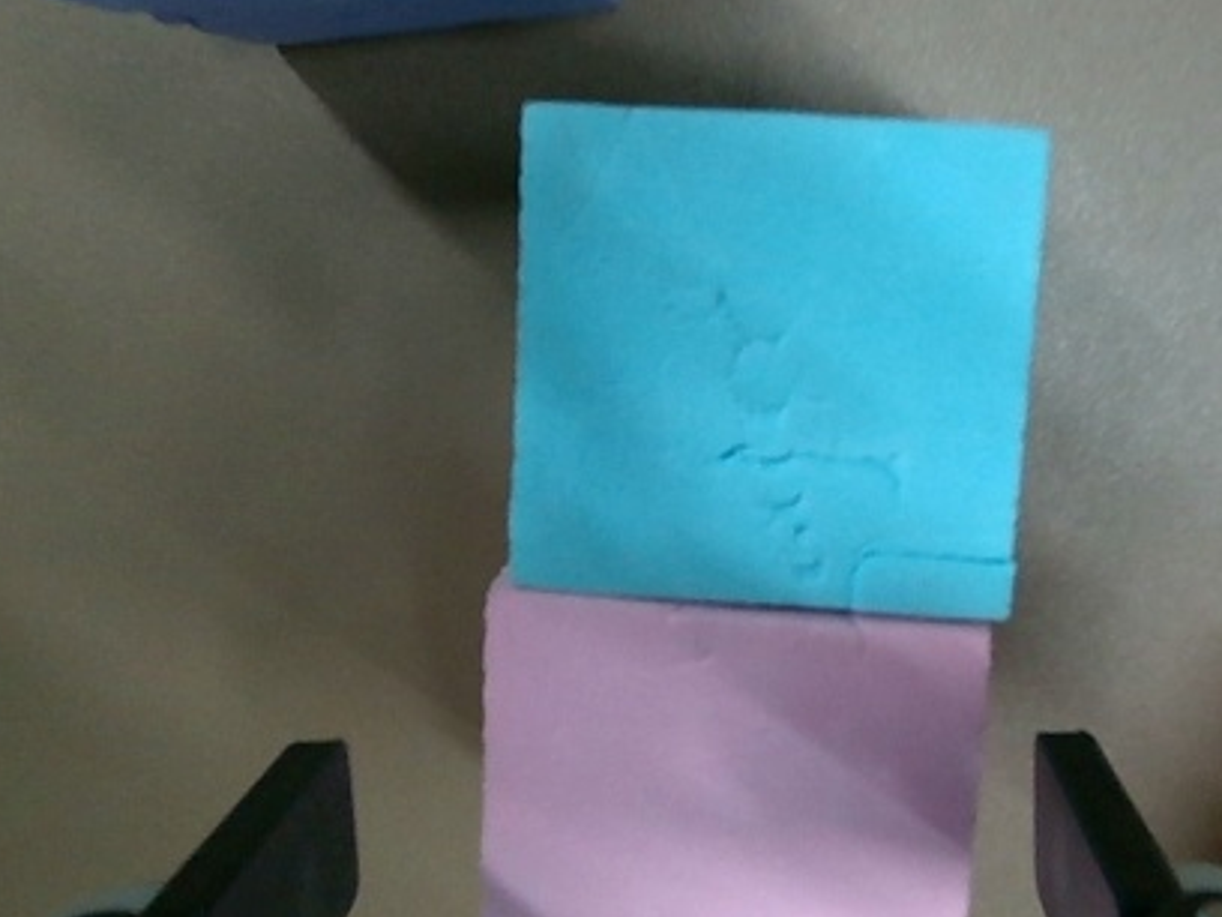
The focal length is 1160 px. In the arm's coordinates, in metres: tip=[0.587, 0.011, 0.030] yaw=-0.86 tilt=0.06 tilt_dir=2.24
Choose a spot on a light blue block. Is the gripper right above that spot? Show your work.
Light blue block: pixel (777, 307)
Going straight down, the gripper lands at: (697, 750)
Error right in the picture ~ 0.014 m
Error up in the picture ~ 0.065 m
Picture right, in the arm's axes = (cos(yaw), sin(yaw)) = (cos(-0.86), sin(-0.86)) = (0.652, -0.758)
Picture up, in the arm's axes = (-sin(yaw), cos(yaw)) = (0.758, 0.652)
Move = error right * picture right + error up * picture up = 0.014 * (0.652, -0.758) + 0.065 * (0.758, 0.652) = (0.058, 0.032) m
Target = tip + move = (0.587, 0.011) + (0.058, 0.032) = (0.645, 0.043) m
Length of the move = sqrt(0.058**2 + 0.032**2) = 0.066 m
Lined up (within 0.02 m)? 0.066 >= 0.02, so no
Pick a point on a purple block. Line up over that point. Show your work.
Purple block: pixel (738, 789)
Going straight down, the gripper lands at: (697, 750)
Error right in the picture ~ 0.008 m
Error up in the picture ~ 0.008 m, ignoring height (the point only appears below the landing spot because of the viewpoint)
Picture right, in the arm's axes = (cos(yaw), sin(yaw)) = (cos(-0.86), sin(-0.86)) = (0.652, -0.758)
Picture up, in the arm's axes = (-sin(yaw), cos(yaw)) = (0.758, 0.652)
Move = error right * picture right + error up * picture up = 0.008 * (0.652, -0.758) + 0.008 * (0.758, 0.652) = (0.011, -0.001) m
Target = tip + move = (0.587, 0.011) + (0.011, -0.001) = (0.598, 0.010) m
Length of the move = sqrt(0.011**2 + (-0.001)**2) = 0.011 m
Already lined up (within 0.02 m)? 0.011 < 0.02, so yes
